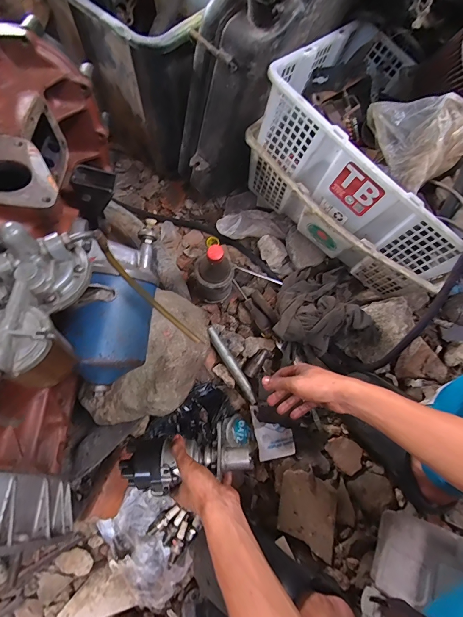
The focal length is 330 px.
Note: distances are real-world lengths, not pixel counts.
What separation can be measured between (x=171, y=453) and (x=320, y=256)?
21.15 inches

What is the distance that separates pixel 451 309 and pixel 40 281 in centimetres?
78.5

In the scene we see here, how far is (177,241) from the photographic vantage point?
32.26 inches

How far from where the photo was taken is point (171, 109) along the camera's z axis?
69.8 cm

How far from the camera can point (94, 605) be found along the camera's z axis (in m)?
0.55

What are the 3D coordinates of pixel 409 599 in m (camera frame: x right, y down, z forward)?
(0.243, 0.396, 0.452)

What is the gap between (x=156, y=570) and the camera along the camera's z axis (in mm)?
569

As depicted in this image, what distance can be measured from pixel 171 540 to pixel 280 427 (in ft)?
0.87

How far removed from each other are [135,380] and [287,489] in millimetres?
341

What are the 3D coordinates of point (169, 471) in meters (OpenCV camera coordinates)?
(-0.092, 0.240, 0.499)

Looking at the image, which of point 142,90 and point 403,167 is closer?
point 403,167

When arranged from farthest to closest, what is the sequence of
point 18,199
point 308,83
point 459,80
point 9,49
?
point 308,83, point 459,80, point 9,49, point 18,199

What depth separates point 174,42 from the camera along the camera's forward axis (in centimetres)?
55.0

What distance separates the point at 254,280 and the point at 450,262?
15.54 inches

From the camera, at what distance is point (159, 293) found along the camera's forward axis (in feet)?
2.01

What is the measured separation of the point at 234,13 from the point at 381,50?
1.203 feet

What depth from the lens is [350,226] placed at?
24.91 inches

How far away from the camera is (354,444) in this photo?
649mm

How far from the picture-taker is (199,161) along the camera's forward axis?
0.70 m

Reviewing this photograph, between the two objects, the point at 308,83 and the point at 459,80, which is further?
the point at 308,83

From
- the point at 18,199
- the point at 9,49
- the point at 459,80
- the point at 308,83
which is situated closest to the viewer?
the point at 18,199

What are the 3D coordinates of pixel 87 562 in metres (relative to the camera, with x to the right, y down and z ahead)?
(-0.245, 0.432, 0.580)
